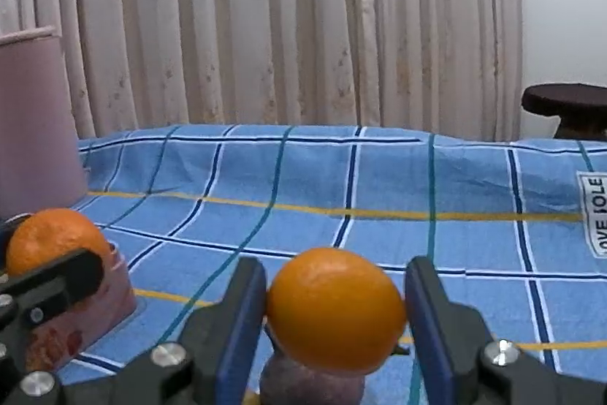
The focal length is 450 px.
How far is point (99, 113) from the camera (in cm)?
105.5
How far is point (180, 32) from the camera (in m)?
1.146
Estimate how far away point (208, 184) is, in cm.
47.1
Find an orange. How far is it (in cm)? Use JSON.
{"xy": [334, 308], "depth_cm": 10.8}
